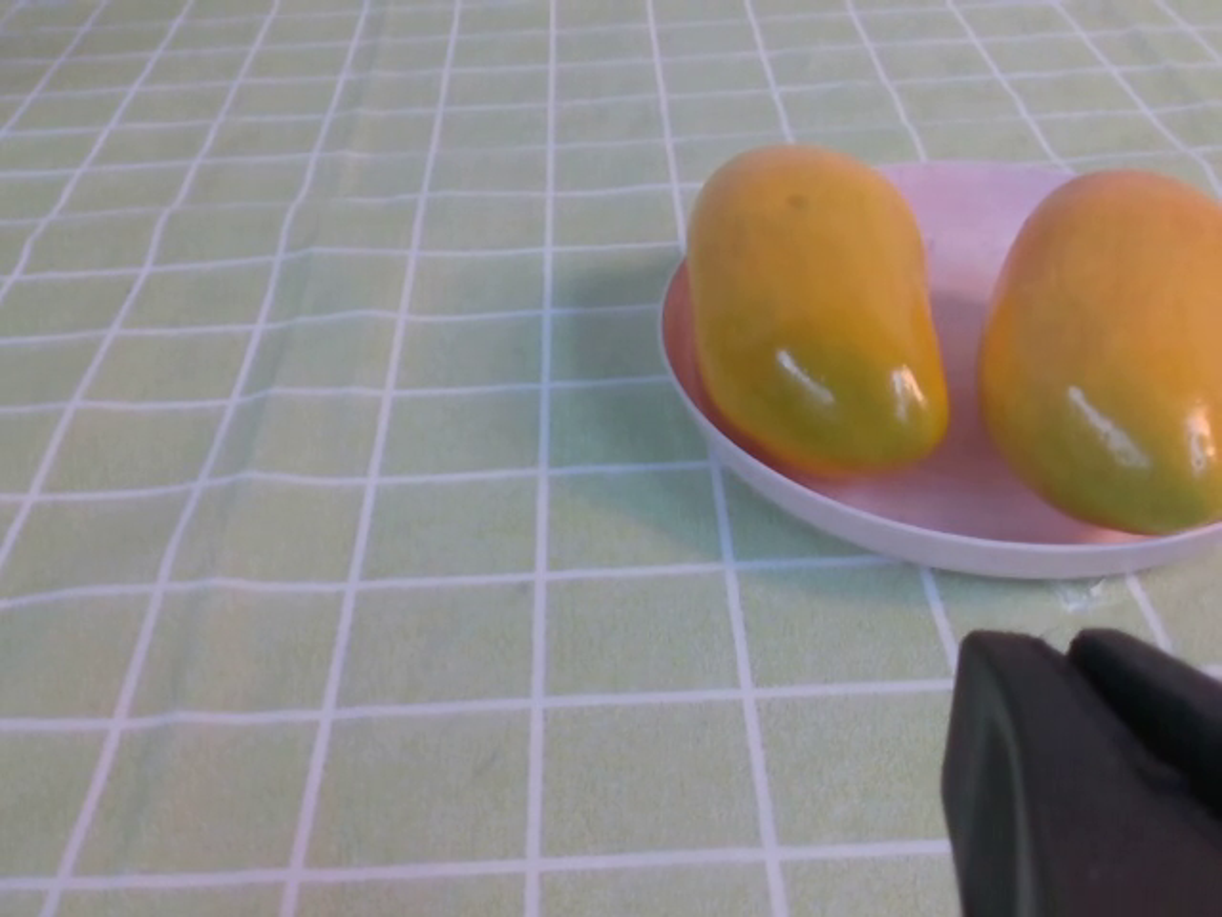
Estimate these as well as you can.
Any idea how wide the fruit @ (812, 323) is?
(A) 61 millimetres
(B) 104 millimetres
A
please estimate depth for the plate @ (957, 514)
(A) 188 millimetres
(B) 465 millimetres
(C) 119 millimetres
(D) 295 millimetres
D
